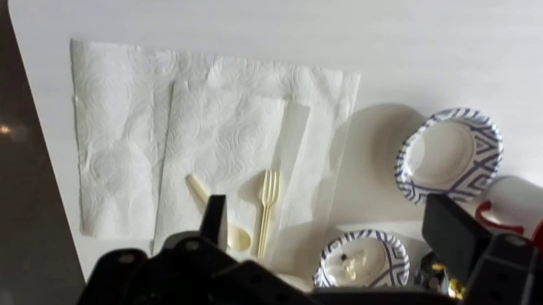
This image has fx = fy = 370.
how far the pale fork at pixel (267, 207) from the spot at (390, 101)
22.6 centimeters
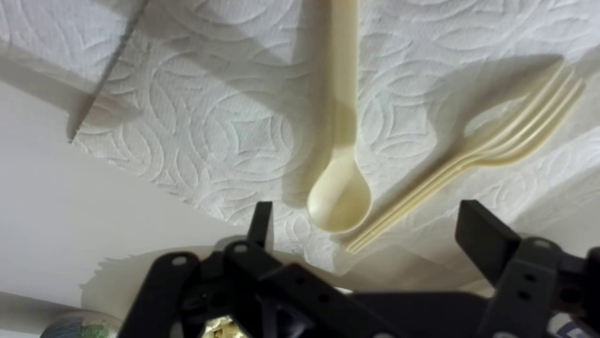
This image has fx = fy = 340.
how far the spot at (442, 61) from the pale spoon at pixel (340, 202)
8.6 centimeters
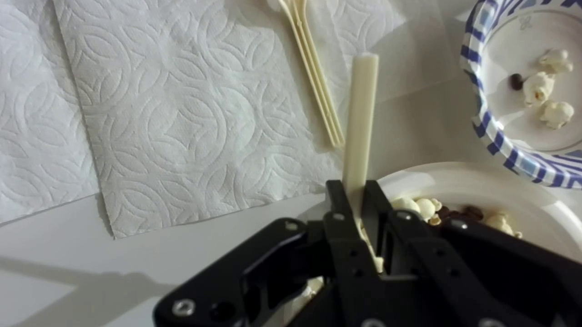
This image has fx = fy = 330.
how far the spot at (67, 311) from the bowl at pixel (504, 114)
33.0 centimeters
